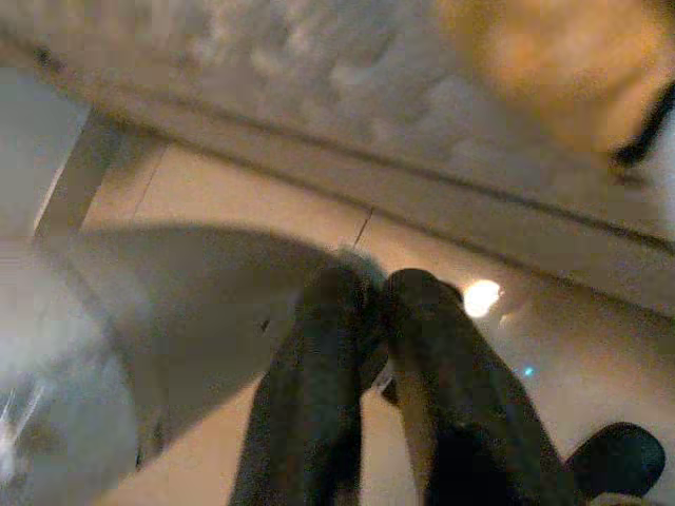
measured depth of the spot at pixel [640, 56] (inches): 5
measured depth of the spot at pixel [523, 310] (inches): 21
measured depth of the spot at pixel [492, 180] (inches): 10
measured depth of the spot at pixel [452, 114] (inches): 8
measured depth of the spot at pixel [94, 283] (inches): 5
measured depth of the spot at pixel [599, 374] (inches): 20
